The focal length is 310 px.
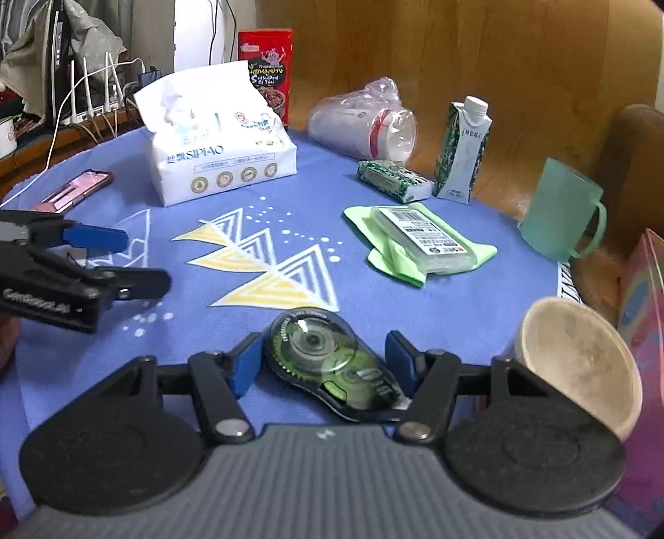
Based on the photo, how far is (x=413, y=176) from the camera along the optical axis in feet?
1.094

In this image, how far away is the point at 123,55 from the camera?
544mm

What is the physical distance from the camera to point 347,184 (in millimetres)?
336

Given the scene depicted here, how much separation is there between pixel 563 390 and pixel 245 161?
0.311 metres

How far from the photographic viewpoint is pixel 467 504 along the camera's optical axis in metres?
0.034

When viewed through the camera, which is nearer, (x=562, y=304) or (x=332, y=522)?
(x=332, y=522)

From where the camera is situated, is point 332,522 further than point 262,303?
No

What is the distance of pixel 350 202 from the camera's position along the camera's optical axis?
300mm

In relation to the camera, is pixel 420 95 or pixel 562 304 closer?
pixel 562 304

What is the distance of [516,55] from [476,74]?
0.230 feet

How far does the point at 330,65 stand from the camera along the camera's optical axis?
0.484 meters

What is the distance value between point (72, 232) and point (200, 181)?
0.442 ft

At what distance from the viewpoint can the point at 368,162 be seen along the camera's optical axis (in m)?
0.342

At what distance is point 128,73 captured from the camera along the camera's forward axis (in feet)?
1.756

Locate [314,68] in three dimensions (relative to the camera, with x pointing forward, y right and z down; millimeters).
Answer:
(506, -15, -381)

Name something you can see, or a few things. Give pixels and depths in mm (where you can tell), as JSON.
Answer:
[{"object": "green mug", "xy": [560, 216], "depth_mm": 250}, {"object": "green-and-black tape dispenser", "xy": [328, 365], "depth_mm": 125}, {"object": "blue tablecloth", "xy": [353, 299], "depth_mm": 195}, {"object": "lidded paper tub", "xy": [581, 365]}, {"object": "plastic packet", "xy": [419, 245], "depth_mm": 220}]

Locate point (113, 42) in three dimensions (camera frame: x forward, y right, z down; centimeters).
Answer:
(51.1, -56.0, -60.2)

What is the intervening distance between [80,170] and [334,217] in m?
0.401
